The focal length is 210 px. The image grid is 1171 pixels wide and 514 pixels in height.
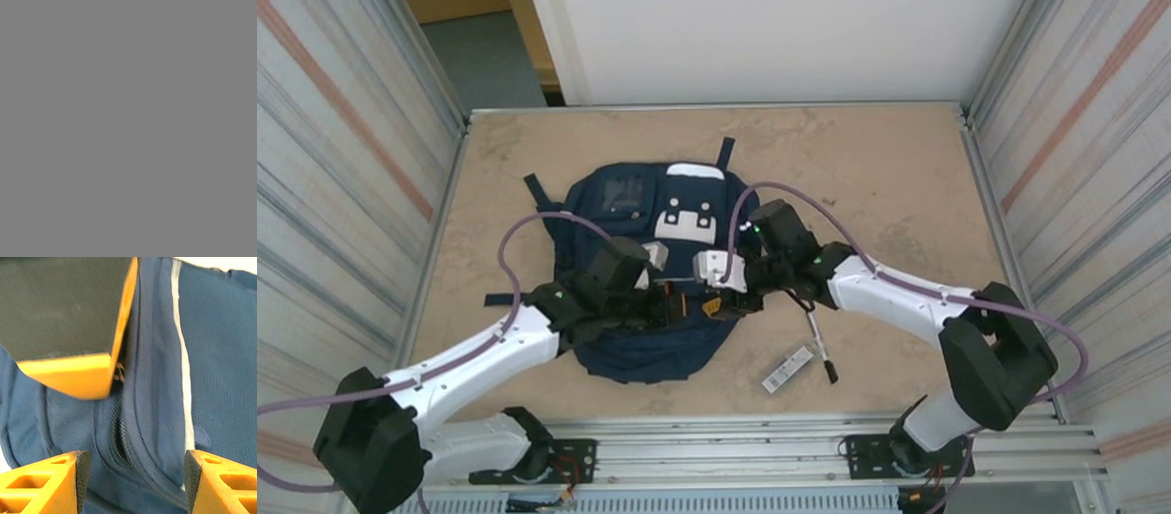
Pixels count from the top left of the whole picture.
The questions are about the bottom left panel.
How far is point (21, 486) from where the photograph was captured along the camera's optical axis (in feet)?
0.227

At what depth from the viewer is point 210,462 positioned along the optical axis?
0.078m

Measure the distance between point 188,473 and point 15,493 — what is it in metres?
0.064

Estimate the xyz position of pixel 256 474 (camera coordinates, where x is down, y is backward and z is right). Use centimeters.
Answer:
(3.0, -6.7, 4.3)

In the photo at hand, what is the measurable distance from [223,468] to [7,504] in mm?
70

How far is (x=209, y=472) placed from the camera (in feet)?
0.227

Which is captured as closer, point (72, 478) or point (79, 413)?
point (72, 478)

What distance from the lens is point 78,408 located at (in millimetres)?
149

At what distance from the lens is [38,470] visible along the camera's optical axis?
0.240ft

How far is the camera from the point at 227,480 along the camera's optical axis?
7.0cm

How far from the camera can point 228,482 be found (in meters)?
0.071

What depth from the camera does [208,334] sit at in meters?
0.182

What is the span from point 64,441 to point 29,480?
0.073m

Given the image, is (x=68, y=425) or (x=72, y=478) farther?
(x=68, y=425)

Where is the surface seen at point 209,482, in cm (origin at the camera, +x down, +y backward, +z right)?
(3.0, -6.4, 2.5)

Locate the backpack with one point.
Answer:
(232,364)
